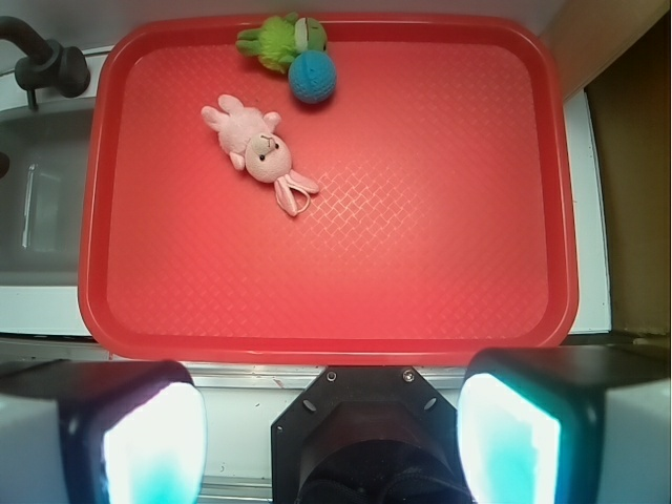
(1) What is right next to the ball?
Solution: A fuzzy green toy is right next to the ball.
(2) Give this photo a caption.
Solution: A pink plush bunny, a green toy and a blue ball lie on a red tray.
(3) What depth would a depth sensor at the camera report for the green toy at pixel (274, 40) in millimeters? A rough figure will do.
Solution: approx. 311mm
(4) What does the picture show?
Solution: It shows a red tray beside a grey sink, seen from above, with a pink bunny plush, a fuzzy green toy and a textured blue ball on it, and gripper parts at the bottom edge.
